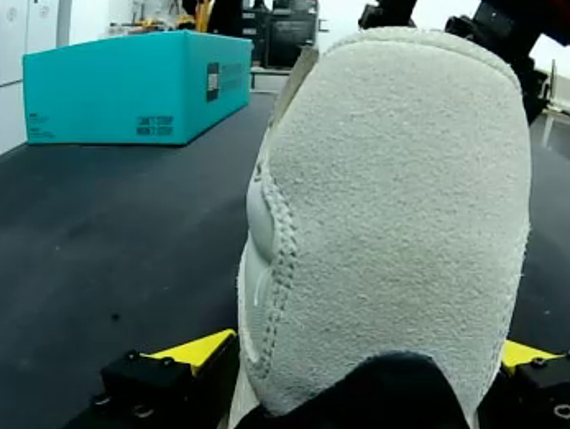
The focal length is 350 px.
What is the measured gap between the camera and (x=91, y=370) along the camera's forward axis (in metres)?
0.122

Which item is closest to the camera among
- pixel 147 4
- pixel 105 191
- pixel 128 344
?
pixel 128 344

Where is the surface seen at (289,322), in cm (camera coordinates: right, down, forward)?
(0.1, 2.5, 7.7)

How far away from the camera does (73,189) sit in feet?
0.948

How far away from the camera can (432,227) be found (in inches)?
2.71

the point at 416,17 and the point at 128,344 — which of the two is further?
the point at 416,17

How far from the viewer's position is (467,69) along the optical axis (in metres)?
0.070

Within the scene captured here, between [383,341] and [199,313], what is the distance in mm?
114

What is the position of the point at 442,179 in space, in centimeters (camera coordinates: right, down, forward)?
(3.4, -0.7, 6.9)

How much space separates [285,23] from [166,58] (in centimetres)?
243.9

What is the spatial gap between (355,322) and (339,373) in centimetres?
1.3

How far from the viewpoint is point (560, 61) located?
2433mm

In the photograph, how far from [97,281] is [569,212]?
0.421 metres

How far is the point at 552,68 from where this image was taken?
7.703 ft

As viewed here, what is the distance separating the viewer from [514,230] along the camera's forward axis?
6.9 cm

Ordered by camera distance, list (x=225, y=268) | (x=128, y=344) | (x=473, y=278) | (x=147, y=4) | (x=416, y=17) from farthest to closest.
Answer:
(x=147, y=4), (x=416, y=17), (x=225, y=268), (x=128, y=344), (x=473, y=278)

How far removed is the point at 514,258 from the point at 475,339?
22 millimetres

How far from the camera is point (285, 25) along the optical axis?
7.990 ft

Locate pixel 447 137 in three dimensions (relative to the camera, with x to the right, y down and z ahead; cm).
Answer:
(3.6, -1.7, 7.0)

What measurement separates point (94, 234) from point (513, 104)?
0.817ft

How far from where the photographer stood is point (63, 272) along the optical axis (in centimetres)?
18.1

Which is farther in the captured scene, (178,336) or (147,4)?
(147,4)

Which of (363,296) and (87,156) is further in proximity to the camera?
(87,156)
